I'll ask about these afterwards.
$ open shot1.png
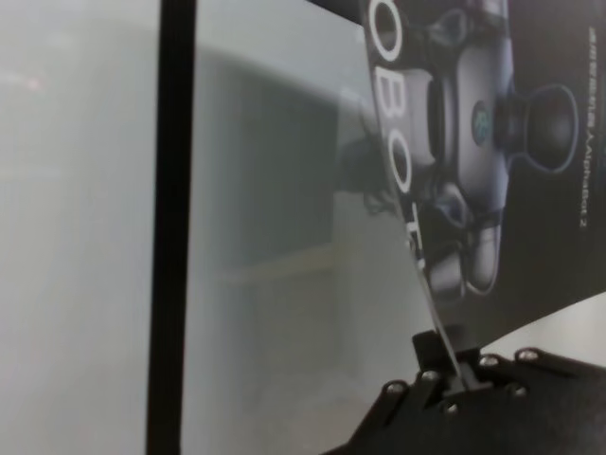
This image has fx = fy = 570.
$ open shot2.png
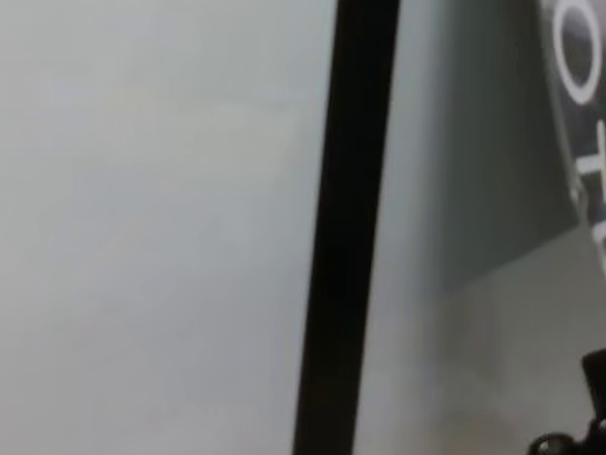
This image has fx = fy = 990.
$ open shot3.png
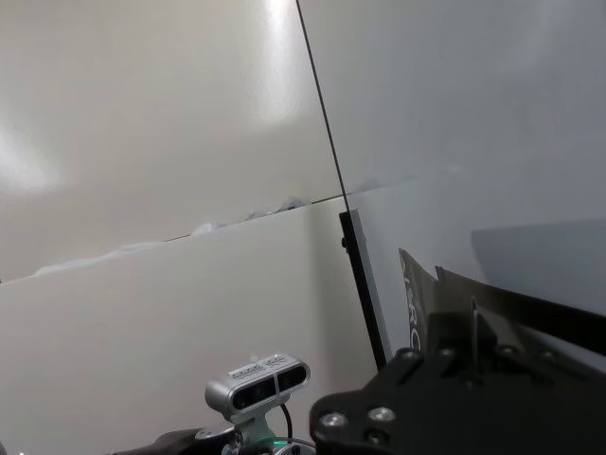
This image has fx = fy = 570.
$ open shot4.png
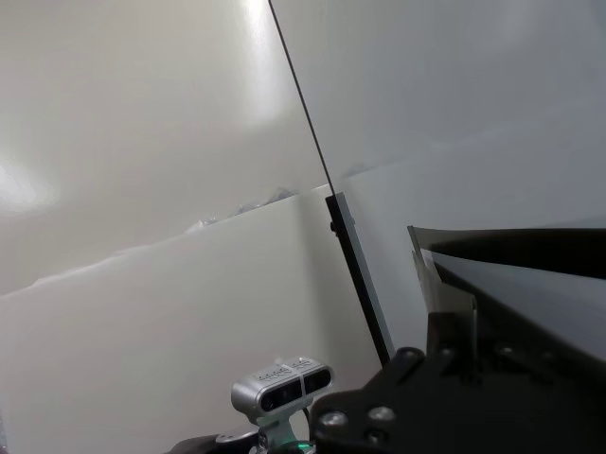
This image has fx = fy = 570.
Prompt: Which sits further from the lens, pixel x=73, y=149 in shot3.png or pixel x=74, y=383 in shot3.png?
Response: Pixel x=73, y=149 in shot3.png

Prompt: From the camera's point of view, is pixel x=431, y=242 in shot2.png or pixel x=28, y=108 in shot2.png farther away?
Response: Pixel x=431, y=242 in shot2.png

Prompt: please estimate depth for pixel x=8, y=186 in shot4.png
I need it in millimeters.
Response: Approx. 1327 millimetres

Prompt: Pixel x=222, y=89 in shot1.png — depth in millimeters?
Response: Approx. 217 millimetres

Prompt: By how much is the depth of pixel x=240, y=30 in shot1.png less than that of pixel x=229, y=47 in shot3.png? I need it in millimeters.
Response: 1109 millimetres

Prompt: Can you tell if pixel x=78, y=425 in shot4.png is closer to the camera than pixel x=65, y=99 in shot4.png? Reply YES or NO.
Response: YES

